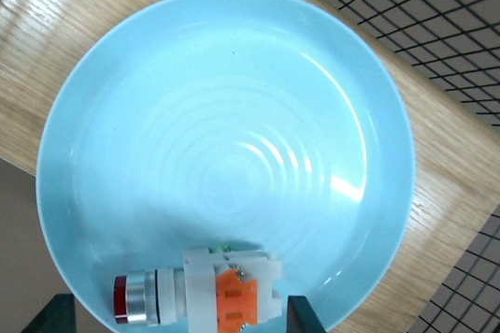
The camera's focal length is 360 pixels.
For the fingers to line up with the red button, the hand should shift 0.01 m to the right.
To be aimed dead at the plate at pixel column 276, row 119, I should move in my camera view up.
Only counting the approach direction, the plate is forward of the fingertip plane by 0.03 m.
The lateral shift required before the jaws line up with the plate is 0.05 m to the right.
